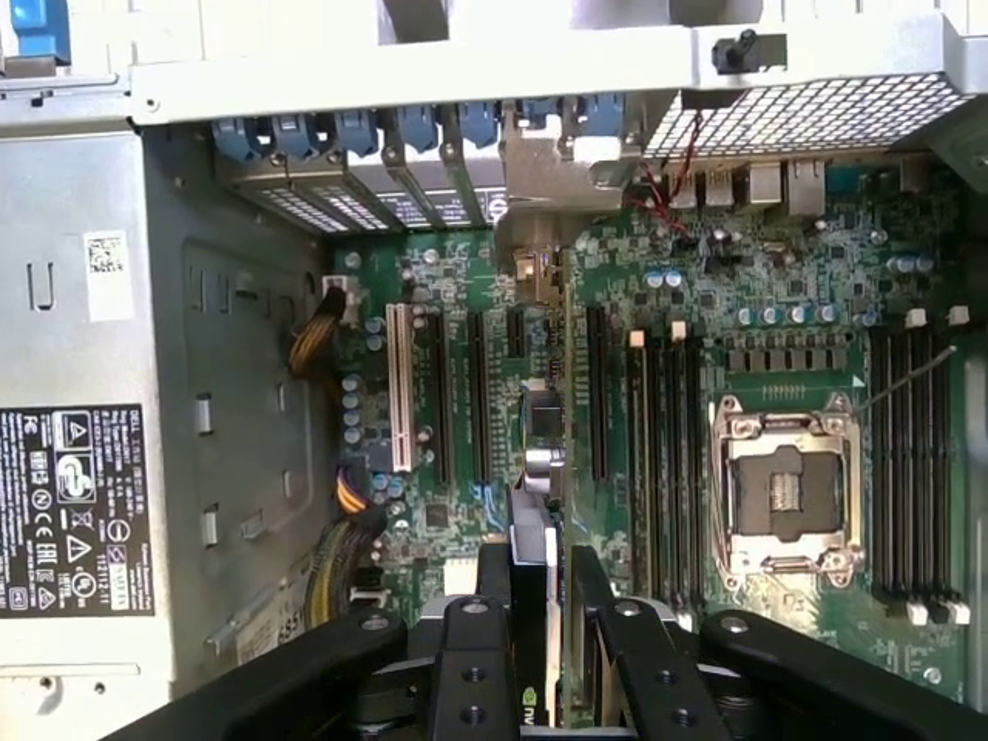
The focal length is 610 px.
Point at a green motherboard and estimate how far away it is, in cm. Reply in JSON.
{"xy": [763, 312], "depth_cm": 30.3}
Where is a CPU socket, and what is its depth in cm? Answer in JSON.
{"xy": [788, 470], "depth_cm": 31.1}
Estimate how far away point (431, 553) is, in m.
0.327
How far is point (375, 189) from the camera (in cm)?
23.7
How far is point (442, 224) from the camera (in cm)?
30.6
